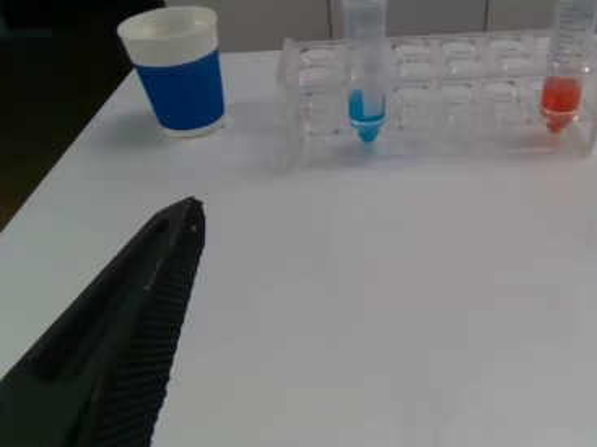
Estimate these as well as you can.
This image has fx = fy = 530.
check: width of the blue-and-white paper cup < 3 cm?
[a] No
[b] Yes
[a]

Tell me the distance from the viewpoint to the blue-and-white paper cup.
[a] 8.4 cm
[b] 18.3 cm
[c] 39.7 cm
[c]

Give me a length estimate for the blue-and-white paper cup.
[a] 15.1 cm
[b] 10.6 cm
[b]

